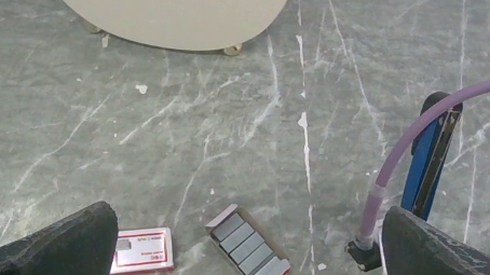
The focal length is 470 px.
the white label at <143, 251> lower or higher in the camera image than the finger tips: lower
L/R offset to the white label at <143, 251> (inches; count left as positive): +4.0
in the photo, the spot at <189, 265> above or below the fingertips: below
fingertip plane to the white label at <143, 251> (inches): 4.3
